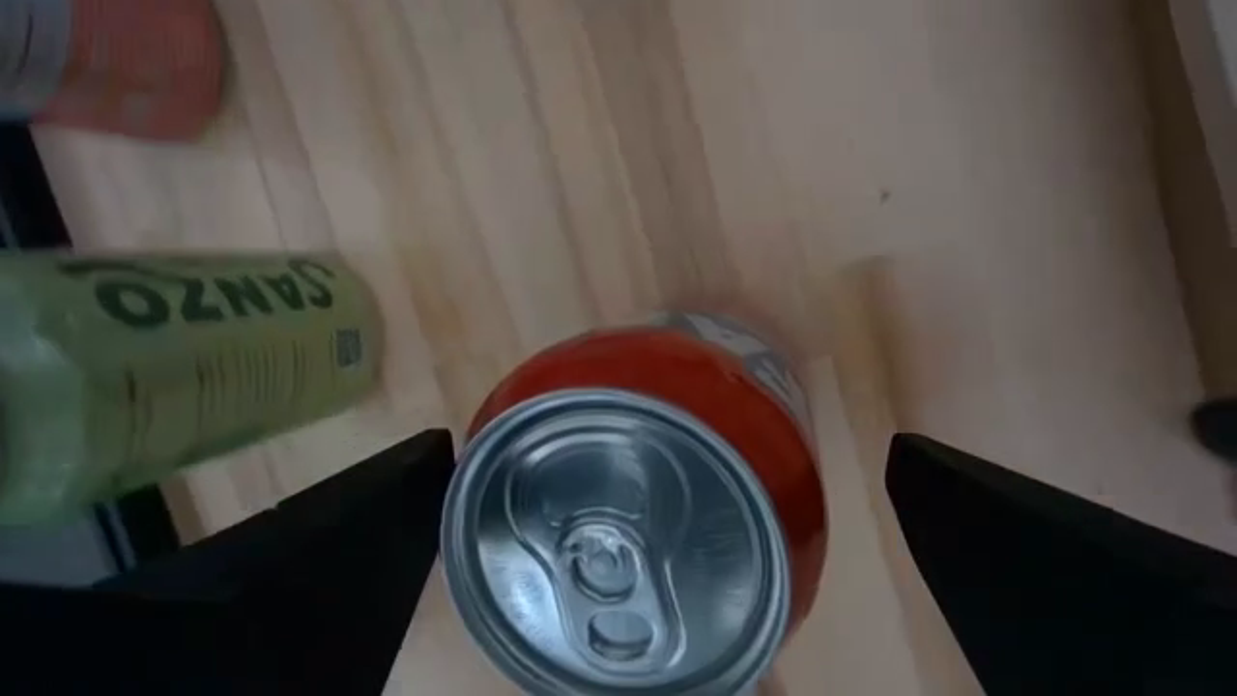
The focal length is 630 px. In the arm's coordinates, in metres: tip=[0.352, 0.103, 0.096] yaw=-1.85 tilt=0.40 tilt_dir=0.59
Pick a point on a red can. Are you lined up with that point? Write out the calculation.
Red can: at (685, 358)
Where the gripper would land: (680, 463)
Error right in the image ≈ 0.004 m
Error up in the image ≈ 0.020 m
Image right, in the arm's axes = (cos(yaw), sin(yaw)) = (cos(-1.85), sin(-1.85)) = (-0.276, -0.961)
Image up, in the arm's axes = (-sin(yaw), cos(yaw)) = (0.961, -0.276)
Move = error right × image right + error up × image up = 0.004 × (-0.276, -0.961) + 0.020 × (0.961, -0.276) = (0.018, -0.009) m
Target = tip + move = (0.352, 0.103) + (0.018, -0.009) = (0.370, 0.094) m
Distance to move = √(0.018² + (-0.009)²) = 0.02012 m
Lined up (within 0.02 m)? 0.02012 ≥ 0.02, so no
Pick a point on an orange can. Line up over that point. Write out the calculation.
Orange can: at (109, 60)
Where the gripper would land: (680, 463)
Error right in the image ≈ -0.197 m
Error up in the image ≈ 0.104 m
Image right, in the arm's axes = (cos(yaw), sin(yaw)) = (cos(-1.85), sin(-1.85)) = (-0.276, -0.961)
Image up, in the arm's axes = (-sin(yaw), cos(yaw)) = (0.961, -0.276)
Move = error right × image right + error up × image up = -0.197 × (-0.276, -0.961) + 0.104 × (0.961, -0.276) = (0.154, 0.161) m
Target = tip + move = (0.352, 0.103) + (0.154, 0.161) = (0.506, 0.264) m
Distance to move = √(0.154² + 0.161²) = 0.223 m
Lined up before moving (within 0.02 m)? 0.223 ≥ 0.02, so no
